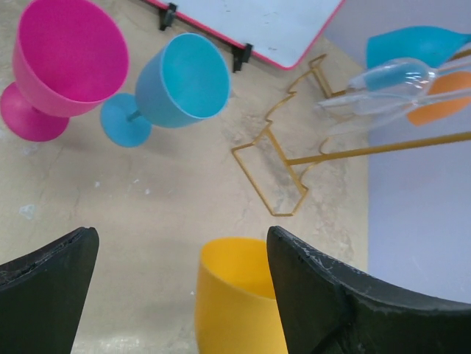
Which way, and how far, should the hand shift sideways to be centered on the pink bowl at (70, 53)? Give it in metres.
Approximately 0.110 metres to the left.

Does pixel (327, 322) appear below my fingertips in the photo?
Yes.

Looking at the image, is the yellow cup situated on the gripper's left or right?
Going by the photo, right.

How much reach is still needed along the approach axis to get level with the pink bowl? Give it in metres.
0.201 metres.

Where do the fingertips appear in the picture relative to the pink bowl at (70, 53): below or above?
The fingertips appear below the pink bowl at (70, 53) in the picture.

